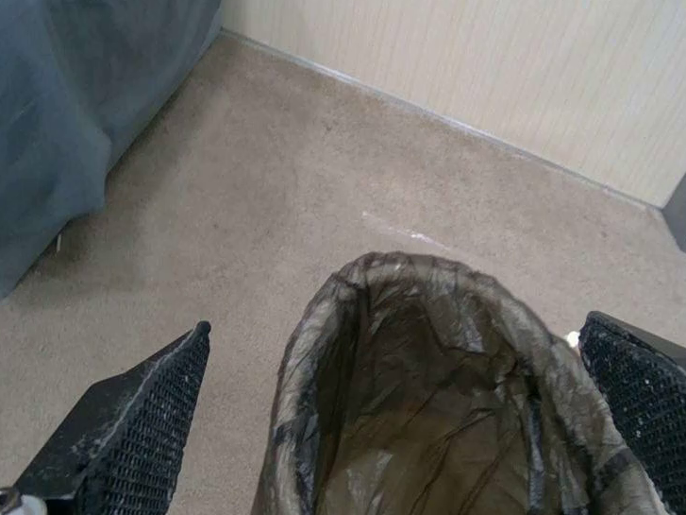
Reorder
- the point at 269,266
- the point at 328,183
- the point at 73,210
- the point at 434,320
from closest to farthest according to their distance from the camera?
the point at 434,320 → the point at 73,210 → the point at 269,266 → the point at 328,183

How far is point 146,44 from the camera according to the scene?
612 mm

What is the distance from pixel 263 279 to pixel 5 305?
30.8cm

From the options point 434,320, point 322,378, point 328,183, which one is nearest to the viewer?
point 322,378

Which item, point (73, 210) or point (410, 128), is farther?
point (410, 128)

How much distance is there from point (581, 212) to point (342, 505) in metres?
0.88

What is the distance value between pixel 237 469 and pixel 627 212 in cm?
107.5

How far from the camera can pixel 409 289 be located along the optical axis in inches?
13.68

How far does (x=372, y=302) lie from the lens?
34.1 cm

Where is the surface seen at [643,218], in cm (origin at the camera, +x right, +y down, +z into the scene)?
(75.5, -7.3, 113.8)

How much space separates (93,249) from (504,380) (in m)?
0.54

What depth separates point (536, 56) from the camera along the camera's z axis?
105.9 cm

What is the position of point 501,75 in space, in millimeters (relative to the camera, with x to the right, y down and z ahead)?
(372, -319, 1089)

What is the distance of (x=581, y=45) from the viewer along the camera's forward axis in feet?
3.40

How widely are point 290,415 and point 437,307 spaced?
0.488 feet

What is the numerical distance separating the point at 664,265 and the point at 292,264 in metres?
0.87

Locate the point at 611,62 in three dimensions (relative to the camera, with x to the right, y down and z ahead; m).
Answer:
(0.610, -0.330, 1.042)

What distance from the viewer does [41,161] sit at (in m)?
0.44

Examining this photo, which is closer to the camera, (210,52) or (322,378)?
(322,378)

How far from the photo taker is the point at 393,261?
1.125 ft

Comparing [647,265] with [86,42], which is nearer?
[86,42]

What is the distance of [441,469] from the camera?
43.5 cm

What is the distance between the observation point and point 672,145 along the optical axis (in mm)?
1109
